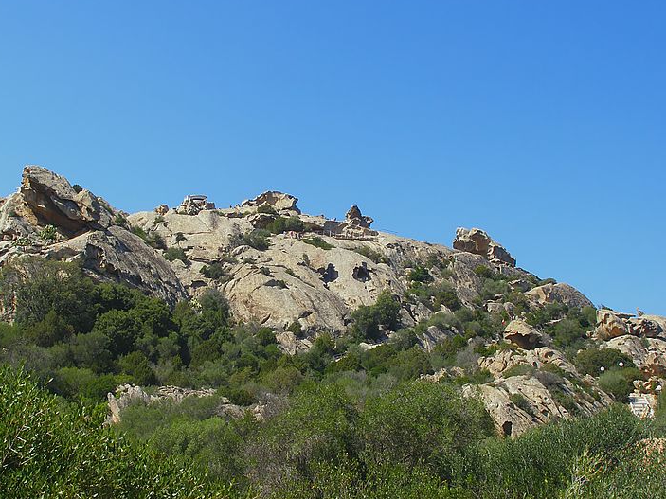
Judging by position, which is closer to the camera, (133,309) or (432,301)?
(133,309)

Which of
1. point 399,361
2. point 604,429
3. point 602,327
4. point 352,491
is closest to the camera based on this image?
point 352,491

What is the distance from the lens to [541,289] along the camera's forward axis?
67.1m

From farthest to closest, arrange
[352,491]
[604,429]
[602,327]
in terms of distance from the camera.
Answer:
[602,327] > [604,429] > [352,491]

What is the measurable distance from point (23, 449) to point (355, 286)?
1906 inches

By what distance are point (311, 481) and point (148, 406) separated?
44.4ft

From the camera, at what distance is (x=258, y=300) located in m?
52.2

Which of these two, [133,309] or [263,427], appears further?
[133,309]

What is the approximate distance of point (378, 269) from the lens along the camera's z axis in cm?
6192

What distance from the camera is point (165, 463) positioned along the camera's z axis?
1261cm

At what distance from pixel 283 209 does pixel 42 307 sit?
132 ft

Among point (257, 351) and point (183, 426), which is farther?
point (257, 351)

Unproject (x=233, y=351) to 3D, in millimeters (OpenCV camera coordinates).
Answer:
(-6115, 6287, 44702)

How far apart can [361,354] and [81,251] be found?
1928 cm

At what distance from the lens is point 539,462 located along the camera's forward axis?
22.9 metres

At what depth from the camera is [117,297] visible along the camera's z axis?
45.8 metres

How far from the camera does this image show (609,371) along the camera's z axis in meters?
43.0

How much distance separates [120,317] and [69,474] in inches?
1362

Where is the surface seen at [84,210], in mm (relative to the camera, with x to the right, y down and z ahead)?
(-17021, -2661, 49654)

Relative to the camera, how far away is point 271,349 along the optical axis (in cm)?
4589

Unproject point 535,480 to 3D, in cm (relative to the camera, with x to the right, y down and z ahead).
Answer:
(606, 691, 2192)

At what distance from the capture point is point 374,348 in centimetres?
4770

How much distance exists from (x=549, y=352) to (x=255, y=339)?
59.4ft
